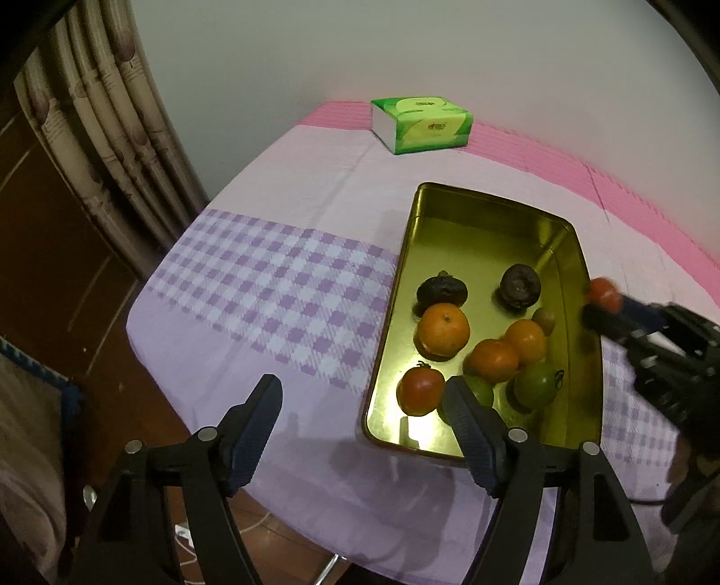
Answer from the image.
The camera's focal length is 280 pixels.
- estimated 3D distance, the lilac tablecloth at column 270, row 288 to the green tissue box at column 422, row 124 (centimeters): 30.0
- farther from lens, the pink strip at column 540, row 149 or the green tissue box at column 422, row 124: pink strip
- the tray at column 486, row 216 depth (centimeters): 26.1
